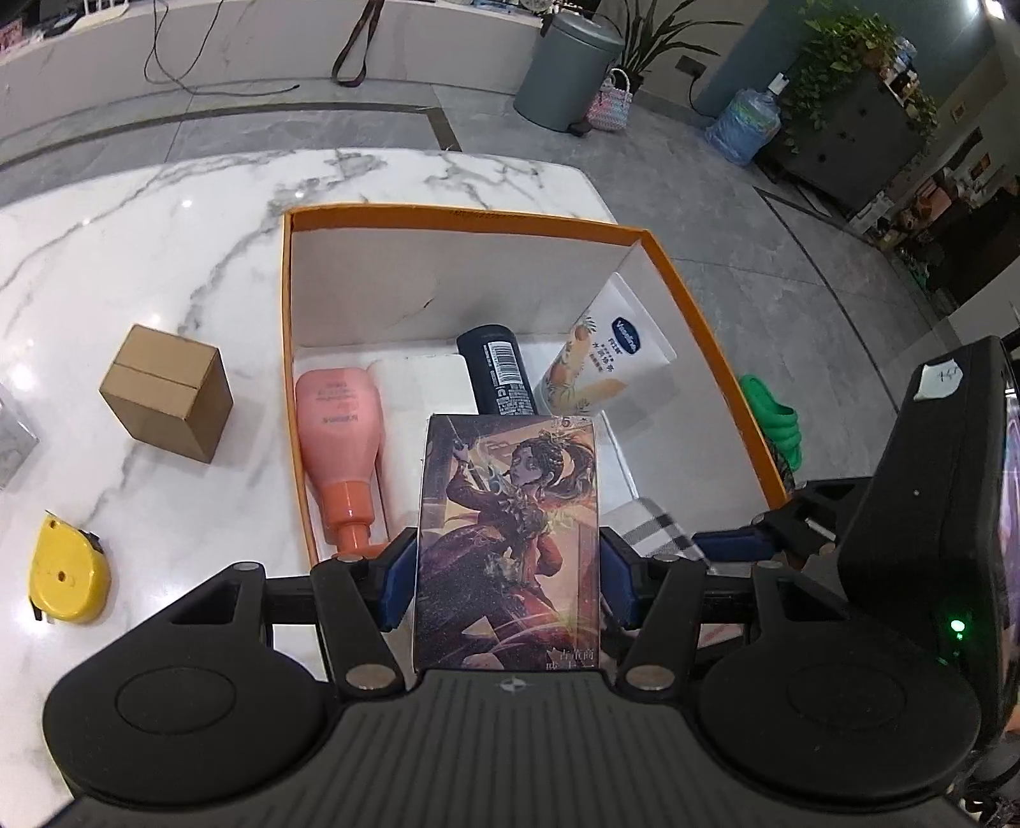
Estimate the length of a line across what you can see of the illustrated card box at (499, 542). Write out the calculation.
Physical span ≈ 5.0 cm
Opposite edges: (419, 542), (598, 542)
Apparent span = 598 − 419 = 179 px
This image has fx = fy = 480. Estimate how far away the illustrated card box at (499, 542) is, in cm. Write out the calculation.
Distance from the camera = focal length × physical span / apparent span = 480 × 5.0 / 179 = 13.4 cm
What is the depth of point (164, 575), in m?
0.186
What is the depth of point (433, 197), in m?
0.371
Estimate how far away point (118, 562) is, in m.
0.178
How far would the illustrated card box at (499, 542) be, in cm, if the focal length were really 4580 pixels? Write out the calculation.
Distance from the camera = focal length × physical span / apparent span = 4580 × 5.0 / 179 = 127.9 cm
